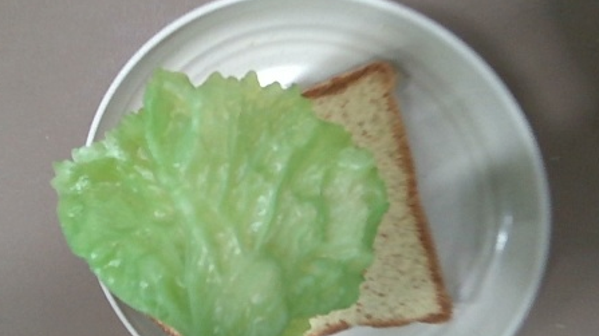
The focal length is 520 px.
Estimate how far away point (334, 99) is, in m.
0.202
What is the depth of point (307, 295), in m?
0.144
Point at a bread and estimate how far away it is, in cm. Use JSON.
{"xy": [404, 292], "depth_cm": 22.2}
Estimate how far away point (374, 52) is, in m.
0.205
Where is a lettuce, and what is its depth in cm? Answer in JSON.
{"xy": [225, 212], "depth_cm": 14.0}
